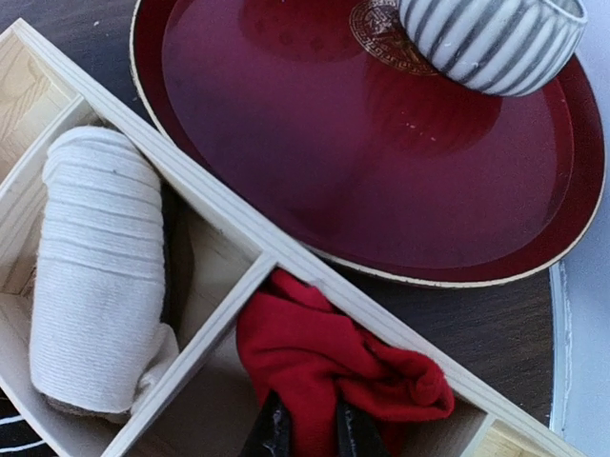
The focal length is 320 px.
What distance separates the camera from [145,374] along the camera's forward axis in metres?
0.080

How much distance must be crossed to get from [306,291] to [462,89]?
0.511 ft

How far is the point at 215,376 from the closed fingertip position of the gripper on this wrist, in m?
0.042

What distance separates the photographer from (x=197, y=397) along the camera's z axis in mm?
108

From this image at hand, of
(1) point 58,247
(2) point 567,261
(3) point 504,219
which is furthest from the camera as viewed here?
(2) point 567,261

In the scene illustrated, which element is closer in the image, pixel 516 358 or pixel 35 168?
pixel 35 168

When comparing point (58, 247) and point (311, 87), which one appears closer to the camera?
point (58, 247)

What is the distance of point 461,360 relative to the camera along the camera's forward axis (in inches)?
5.06

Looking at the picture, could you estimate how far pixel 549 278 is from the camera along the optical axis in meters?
0.144

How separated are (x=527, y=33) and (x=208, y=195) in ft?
0.470

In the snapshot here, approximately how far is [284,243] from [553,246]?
5.26 inches

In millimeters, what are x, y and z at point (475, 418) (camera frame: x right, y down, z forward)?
(51, 59, 79)

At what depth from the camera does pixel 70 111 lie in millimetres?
81

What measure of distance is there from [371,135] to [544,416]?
0.594 feet

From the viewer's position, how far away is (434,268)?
132 mm

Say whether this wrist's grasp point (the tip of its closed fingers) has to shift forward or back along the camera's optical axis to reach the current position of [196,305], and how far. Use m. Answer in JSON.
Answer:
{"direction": "forward", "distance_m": 0.025}

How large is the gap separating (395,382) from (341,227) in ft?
0.225

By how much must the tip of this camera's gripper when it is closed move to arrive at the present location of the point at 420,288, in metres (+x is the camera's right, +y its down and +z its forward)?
(0.047, -0.027, 0.042)

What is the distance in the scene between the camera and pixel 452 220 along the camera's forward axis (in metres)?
0.141

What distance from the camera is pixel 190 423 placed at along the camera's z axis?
10.5 centimetres

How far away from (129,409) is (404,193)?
13.5 centimetres

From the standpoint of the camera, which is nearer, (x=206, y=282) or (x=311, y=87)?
(x=206, y=282)

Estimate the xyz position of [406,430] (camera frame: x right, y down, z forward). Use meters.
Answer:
(0.035, 0.075, 0.098)

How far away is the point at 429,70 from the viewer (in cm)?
16.3

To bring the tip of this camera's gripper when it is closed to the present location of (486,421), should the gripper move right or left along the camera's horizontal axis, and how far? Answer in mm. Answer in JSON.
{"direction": "right", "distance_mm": 52}

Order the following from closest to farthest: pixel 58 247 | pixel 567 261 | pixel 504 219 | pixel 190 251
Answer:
pixel 58 247 < pixel 190 251 < pixel 504 219 < pixel 567 261

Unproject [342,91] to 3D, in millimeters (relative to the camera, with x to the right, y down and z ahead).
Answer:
(16, -66, 150)
